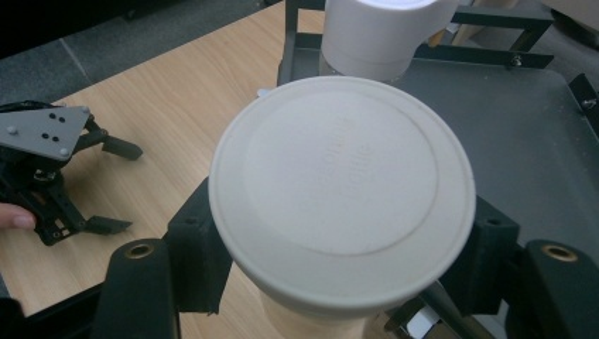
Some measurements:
Input: Pixel (448, 304) or the matt floor near (522, 133), which one's closer?
Output: pixel (448, 304)
Input: Nearer to camera: the flat round white lid near (342, 184), or pixel (212, 119)?
Output: flat round white lid near (342, 184)
Input: Which sits in front relative to the camera, the paper cup near (332, 311) or pixel (486, 40)?
Output: paper cup near (332, 311)
Input: what depth is pixel (536, 252) at
[m] Leave out the unit.
Output: 0.065
Input: does pixel (379, 228) sit further than 0.04 metres away from the lens
Output: Yes.
Input: What's the range from the camera to pixel (530, 228), in m? Leave out the unit.
Output: 0.224
